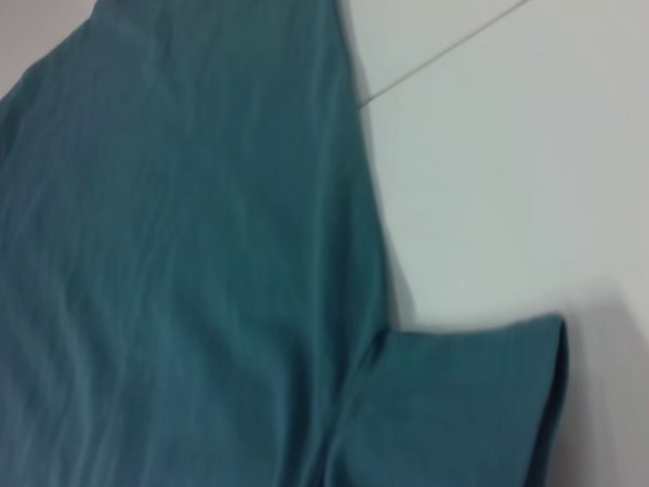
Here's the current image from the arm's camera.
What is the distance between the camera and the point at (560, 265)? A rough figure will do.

Approximately 25 cm.

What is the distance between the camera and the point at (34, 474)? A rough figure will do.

Approximately 39 cm.

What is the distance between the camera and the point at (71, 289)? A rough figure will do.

Approximately 45 cm.

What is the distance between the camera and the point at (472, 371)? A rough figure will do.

Approximately 25 cm.

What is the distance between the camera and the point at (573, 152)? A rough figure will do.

Approximately 26 cm.

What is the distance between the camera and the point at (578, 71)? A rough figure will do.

Approximately 28 cm.

